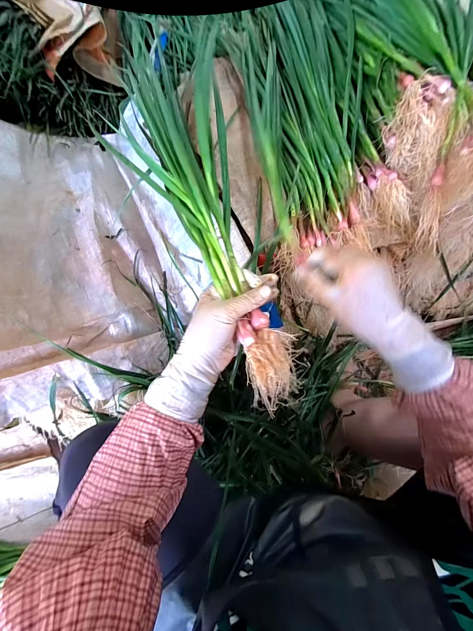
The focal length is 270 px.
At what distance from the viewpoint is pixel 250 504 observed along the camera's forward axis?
42.7cm

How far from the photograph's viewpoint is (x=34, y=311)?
43.0 cm

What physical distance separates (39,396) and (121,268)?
24.7cm

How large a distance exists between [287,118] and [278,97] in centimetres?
4.6

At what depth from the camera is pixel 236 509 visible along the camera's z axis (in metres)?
0.417

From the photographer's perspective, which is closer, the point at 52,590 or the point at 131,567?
the point at 52,590

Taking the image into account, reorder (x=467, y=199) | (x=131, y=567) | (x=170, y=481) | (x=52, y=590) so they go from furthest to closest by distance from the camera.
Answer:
(x=467, y=199) > (x=170, y=481) > (x=131, y=567) > (x=52, y=590)

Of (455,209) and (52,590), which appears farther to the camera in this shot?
(455,209)

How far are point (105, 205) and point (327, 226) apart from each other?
1.349ft

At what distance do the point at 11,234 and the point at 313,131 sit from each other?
1.771ft

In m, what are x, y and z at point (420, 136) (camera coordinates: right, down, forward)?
(0.270, -0.264, 0.403)

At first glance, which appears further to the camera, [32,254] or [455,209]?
[32,254]

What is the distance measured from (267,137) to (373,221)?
217mm

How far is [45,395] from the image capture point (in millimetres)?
440

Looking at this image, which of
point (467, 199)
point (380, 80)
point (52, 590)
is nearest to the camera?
point (52, 590)

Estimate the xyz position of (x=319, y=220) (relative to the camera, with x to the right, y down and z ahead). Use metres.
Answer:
(0.135, -0.155, 0.444)

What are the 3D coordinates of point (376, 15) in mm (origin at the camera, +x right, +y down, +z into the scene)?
(230, -494, 450)

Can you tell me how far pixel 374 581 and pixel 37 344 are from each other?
0.482 metres

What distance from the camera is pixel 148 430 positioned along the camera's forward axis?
10.92 inches

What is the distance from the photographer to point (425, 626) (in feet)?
0.596

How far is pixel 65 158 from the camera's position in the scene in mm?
566

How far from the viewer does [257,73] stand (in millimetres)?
484

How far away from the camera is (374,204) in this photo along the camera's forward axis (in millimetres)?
462
